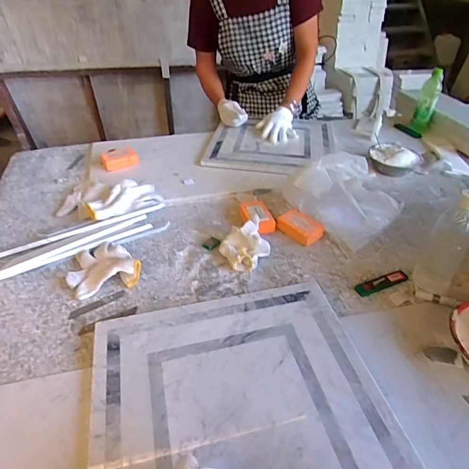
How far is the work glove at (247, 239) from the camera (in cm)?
72.9
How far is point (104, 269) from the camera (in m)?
0.662
